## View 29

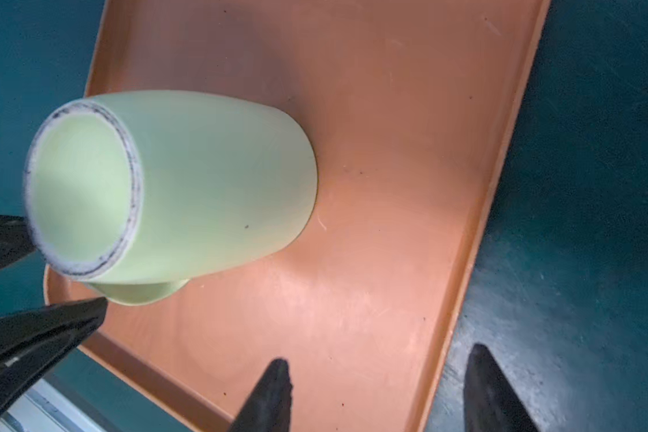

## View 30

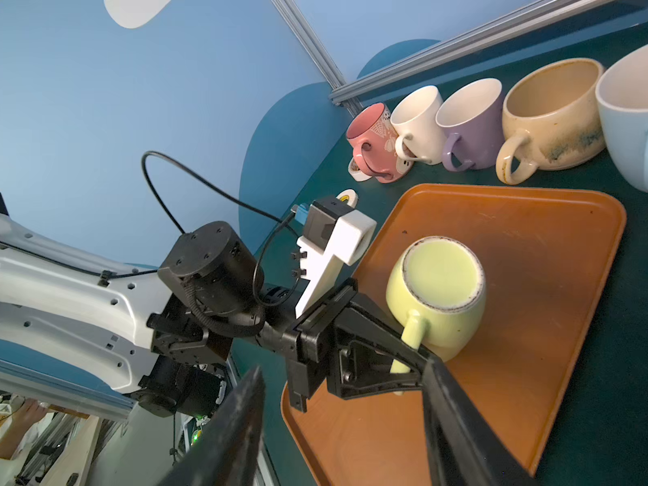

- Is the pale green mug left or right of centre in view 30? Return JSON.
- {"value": "right"}
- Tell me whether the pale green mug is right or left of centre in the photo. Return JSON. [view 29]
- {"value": "left"}
